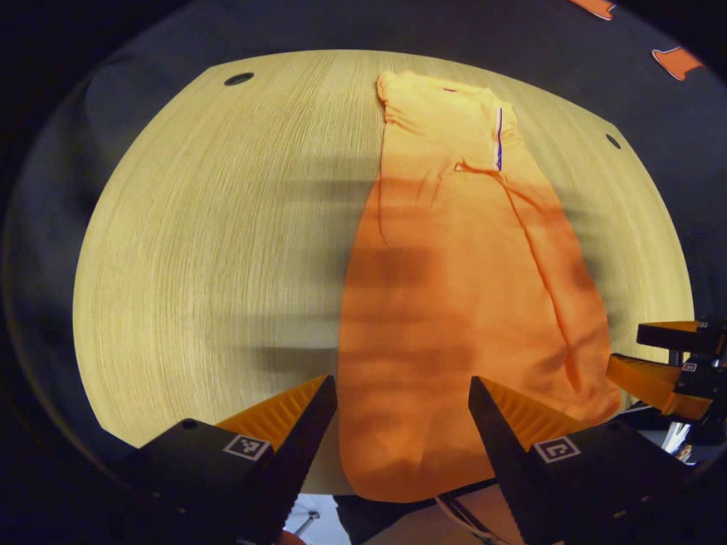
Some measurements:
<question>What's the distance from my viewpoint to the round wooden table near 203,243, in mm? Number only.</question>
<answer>229</answer>
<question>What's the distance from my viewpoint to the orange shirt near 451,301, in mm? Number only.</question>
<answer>218</answer>
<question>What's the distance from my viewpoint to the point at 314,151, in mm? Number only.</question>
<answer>270</answer>
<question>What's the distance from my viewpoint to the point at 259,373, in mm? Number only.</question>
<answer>196</answer>
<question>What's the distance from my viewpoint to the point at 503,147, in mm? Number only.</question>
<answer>293</answer>
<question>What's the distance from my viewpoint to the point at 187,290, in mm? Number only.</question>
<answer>213</answer>
